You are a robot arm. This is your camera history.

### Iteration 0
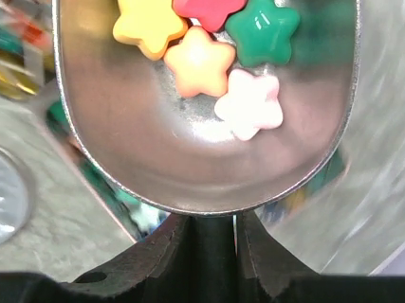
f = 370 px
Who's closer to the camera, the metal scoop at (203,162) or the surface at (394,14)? The metal scoop at (203,162).
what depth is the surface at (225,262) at 110mm.

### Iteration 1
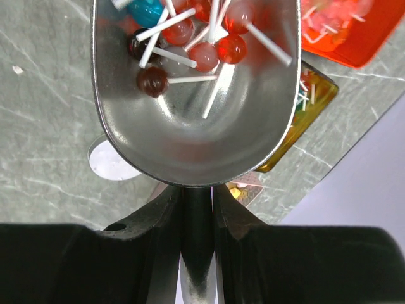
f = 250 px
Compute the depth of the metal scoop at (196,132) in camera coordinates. 120mm.
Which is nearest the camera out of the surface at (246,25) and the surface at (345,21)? The surface at (246,25).
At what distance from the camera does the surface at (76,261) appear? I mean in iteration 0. 315mm.
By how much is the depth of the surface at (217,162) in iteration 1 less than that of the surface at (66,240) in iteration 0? 196mm.
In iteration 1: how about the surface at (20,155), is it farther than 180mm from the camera Yep.
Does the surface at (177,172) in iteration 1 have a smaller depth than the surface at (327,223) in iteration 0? Yep.
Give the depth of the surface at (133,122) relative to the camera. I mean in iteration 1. 108mm.
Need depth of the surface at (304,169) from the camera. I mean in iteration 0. 104mm.
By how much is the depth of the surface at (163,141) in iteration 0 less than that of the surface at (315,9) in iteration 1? 176mm.
